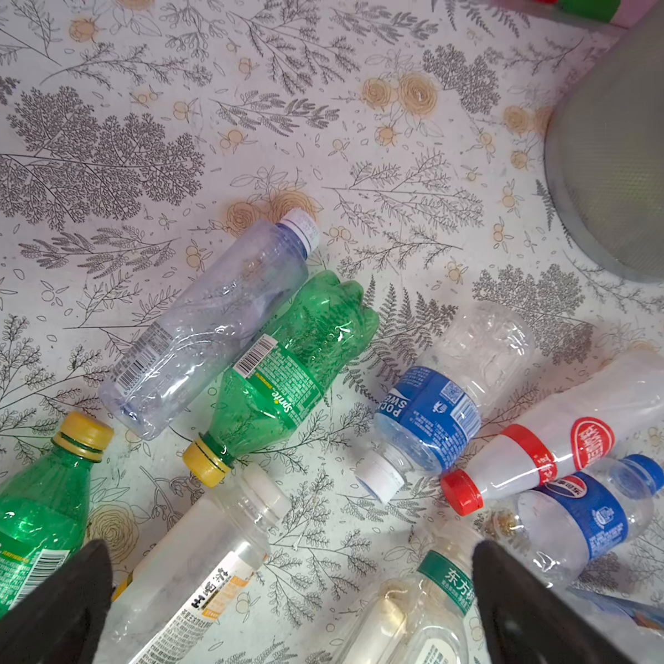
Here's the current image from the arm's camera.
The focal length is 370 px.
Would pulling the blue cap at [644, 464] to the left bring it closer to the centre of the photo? Yes
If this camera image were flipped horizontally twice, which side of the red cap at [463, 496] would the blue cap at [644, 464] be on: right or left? Right
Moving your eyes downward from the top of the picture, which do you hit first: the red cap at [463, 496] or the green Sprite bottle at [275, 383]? The green Sprite bottle
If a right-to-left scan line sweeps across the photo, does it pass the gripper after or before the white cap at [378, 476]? After
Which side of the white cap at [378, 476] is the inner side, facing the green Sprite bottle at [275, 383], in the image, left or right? Left
